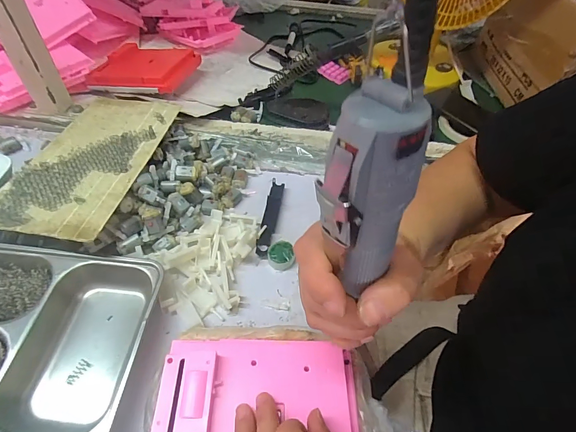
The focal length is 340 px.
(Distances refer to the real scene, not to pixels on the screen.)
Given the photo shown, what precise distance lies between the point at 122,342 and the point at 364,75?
1.997 feet

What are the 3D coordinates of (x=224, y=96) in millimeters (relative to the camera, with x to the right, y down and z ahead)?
(-112, -212, 595)

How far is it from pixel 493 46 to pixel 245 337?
702 millimetres

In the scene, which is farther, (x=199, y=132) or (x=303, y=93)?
(x=303, y=93)

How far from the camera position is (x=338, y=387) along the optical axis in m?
0.275

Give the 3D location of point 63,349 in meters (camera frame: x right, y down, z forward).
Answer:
(-0.223, 0.132, 0.328)

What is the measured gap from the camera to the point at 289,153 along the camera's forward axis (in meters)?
0.522

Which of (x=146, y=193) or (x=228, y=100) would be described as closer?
(x=146, y=193)

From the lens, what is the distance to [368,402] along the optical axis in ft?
0.963

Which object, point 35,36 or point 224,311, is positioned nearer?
point 224,311

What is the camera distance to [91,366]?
12.69 inches

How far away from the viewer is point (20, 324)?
1.037 ft

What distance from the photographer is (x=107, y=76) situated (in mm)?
565

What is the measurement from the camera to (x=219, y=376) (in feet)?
0.884

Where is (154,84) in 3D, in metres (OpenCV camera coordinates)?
(-0.214, -0.212, 0.537)

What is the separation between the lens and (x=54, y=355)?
12.68 inches

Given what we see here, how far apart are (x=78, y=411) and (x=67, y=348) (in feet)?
0.209

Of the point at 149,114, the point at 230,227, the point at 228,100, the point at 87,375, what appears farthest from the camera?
the point at 228,100

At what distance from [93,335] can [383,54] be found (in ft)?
2.267

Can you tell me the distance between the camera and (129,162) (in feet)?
1.374

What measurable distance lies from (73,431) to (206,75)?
0.588 metres

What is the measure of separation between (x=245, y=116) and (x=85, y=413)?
448mm

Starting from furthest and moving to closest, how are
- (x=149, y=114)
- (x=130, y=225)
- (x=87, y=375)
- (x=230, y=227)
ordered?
(x=149, y=114)
(x=230, y=227)
(x=130, y=225)
(x=87, y=375)
